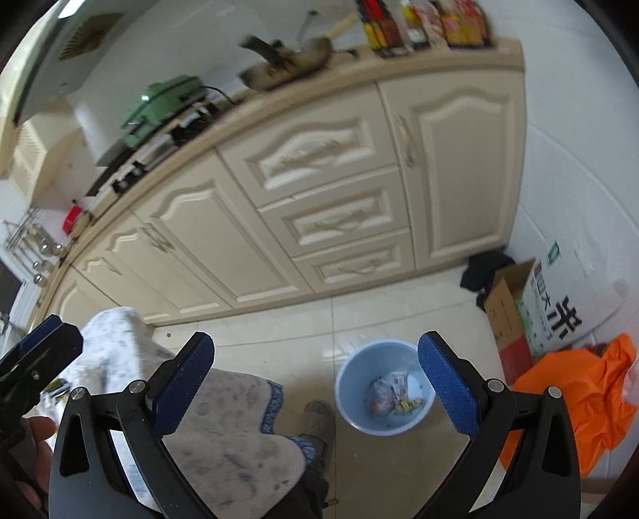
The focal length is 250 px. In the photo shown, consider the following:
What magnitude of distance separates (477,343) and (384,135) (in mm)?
765

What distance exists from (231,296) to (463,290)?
99.7cm

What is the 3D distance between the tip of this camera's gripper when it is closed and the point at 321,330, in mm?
912

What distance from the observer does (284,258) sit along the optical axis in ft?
2.828

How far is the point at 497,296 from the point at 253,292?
3.105ft

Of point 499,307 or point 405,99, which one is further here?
point 499,307

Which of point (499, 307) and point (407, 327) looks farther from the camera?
point (407, 327)

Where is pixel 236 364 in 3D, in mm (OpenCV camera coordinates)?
(-364, 482, 1049)

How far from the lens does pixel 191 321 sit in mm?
1312

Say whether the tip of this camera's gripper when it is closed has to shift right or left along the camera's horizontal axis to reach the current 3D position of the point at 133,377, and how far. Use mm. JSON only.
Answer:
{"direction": "left", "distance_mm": 228}

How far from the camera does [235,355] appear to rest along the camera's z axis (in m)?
1.083

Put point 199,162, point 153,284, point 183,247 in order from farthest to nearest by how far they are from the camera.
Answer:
point 153,284, point 183,247, point 199,162

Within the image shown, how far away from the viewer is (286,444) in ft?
0.947

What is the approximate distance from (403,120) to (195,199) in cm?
60.6

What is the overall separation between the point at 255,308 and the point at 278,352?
0.263 meters

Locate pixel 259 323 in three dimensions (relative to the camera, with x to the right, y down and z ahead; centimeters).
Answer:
(-26.4, 29.4, 114.7)

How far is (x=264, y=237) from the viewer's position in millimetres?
784

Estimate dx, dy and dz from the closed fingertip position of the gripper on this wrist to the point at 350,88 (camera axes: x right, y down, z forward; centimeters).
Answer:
(7.6, -41.1, 30.1)

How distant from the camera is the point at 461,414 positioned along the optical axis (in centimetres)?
6.3

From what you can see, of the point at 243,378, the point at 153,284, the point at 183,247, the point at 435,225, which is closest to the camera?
the point at 243,378

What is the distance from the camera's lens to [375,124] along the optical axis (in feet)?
1.628

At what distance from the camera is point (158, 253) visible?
83.4 cm

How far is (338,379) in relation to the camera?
599 mm

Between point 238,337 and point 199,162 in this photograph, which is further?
point 238,337

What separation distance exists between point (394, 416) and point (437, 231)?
2.049ft

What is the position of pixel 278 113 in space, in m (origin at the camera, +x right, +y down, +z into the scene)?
(-0.079, -0.334, 0.480)

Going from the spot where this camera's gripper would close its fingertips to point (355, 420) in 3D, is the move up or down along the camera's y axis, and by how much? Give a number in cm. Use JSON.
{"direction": "down", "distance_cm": 37.2}
